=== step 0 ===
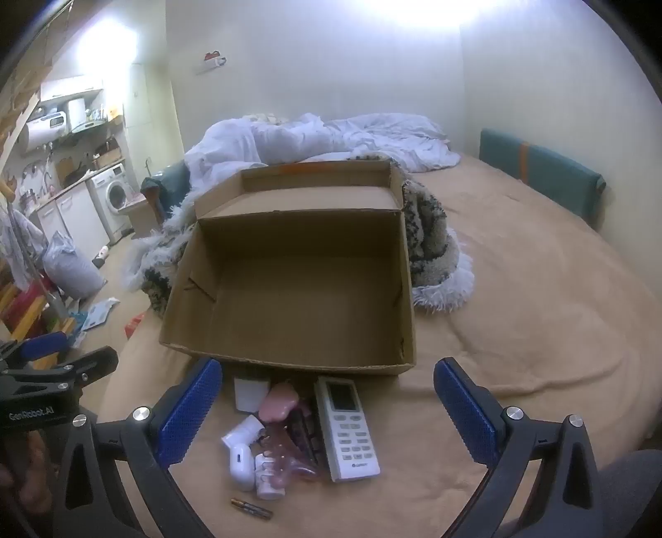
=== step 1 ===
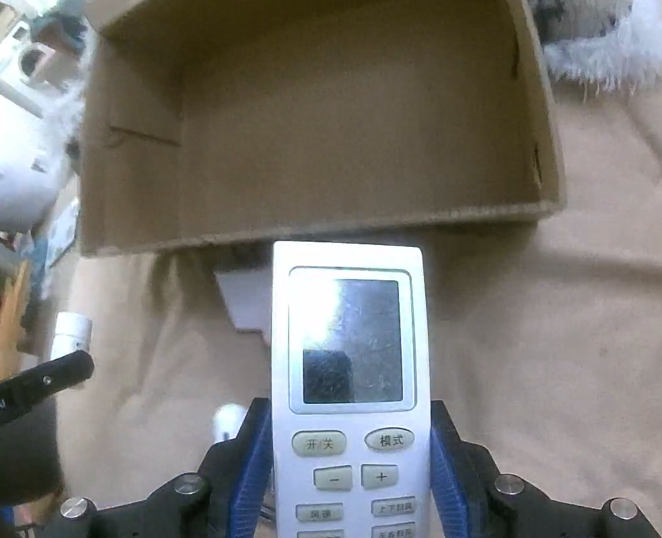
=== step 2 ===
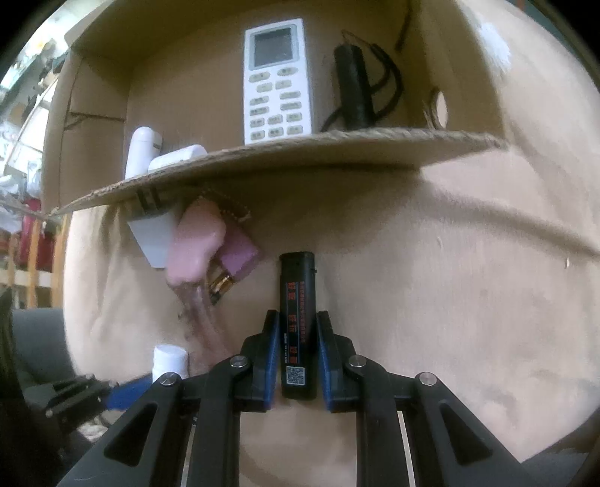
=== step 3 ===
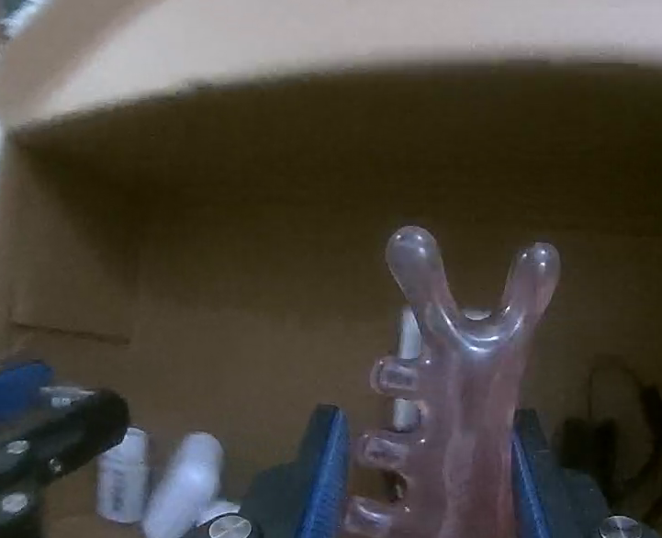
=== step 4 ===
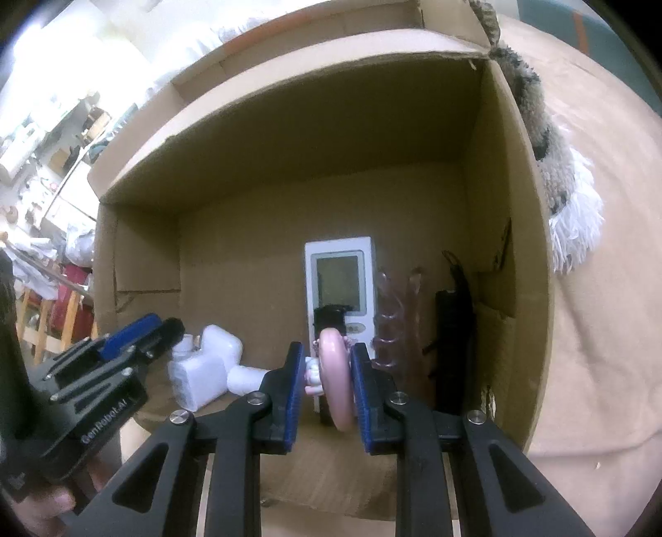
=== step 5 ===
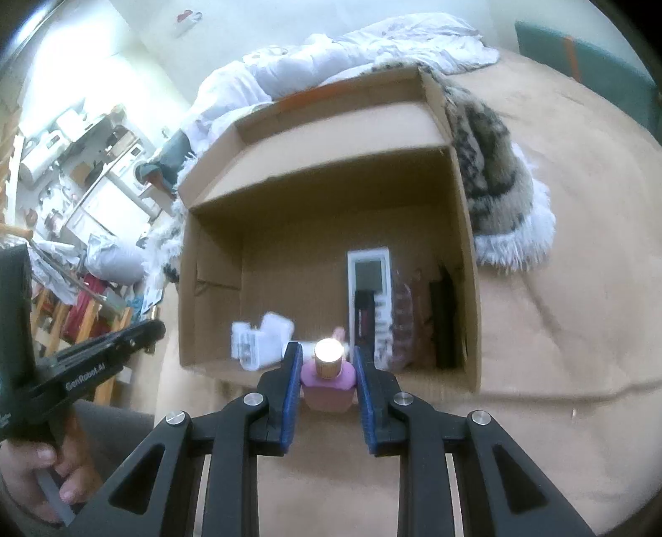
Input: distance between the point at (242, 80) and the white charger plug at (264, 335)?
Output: About 0.664 m.
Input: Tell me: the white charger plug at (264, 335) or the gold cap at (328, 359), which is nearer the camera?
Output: The gold cap.
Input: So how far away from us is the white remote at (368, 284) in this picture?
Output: About 0.251 m.
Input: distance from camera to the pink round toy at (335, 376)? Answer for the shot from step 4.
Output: Depth: 0.102 m.
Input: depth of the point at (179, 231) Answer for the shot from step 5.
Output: The point at (179, 231) sits about 0.389 m away.
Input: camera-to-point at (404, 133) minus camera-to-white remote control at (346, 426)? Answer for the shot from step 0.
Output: 1.088 m farther.
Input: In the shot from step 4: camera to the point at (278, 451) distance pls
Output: Looks like 0.063 m.
